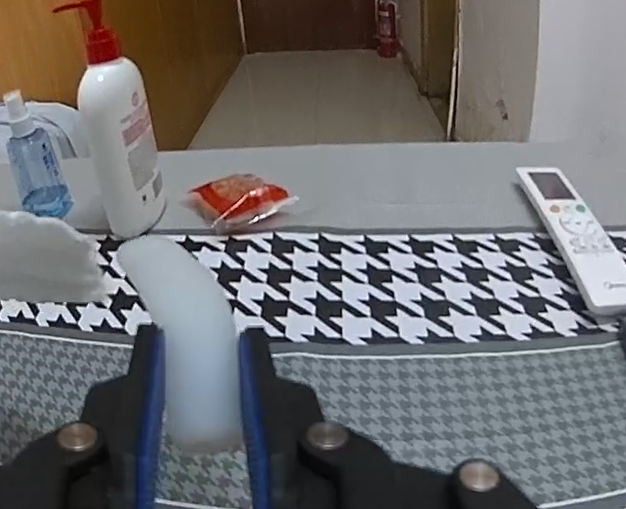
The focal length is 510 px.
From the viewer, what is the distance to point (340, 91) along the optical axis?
289.6 cm

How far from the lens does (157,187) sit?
41.5 centimetres

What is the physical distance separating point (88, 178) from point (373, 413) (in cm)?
39.7

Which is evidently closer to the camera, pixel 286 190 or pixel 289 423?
pixel 289 423

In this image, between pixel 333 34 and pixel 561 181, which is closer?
pixel 561 181

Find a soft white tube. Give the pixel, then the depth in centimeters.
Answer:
[188, 309], 12.5 centimeters

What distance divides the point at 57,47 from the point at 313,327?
4.523 feet

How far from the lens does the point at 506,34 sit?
1348 mm

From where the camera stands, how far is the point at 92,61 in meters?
0.33

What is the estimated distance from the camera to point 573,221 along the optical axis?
36.5 cm

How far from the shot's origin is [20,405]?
257 millimetres

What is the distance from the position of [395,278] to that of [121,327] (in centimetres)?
19.1

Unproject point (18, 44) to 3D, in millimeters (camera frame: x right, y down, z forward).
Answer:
(-885, -647, 1254)

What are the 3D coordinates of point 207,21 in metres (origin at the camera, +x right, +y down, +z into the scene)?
(-0.564, -1.337, 2.628)

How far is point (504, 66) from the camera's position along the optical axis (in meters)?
1.42

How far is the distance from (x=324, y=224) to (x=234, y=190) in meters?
0.08

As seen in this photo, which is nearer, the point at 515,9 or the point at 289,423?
the point at 289,423

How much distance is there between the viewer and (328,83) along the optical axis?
9.842ft
